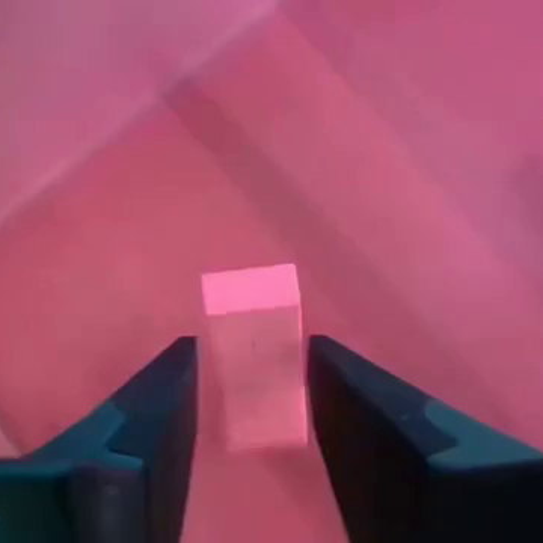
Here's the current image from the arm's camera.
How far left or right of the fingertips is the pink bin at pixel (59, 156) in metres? left 0.056
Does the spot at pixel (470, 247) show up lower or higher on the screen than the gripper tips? higher
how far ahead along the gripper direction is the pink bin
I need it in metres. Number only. 0.056
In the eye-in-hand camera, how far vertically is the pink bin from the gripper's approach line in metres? up 0.037
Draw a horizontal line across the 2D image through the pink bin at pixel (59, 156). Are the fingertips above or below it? below
